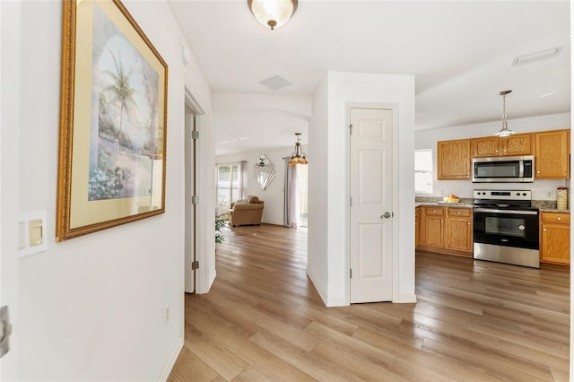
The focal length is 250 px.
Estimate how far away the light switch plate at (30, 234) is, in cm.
68.5
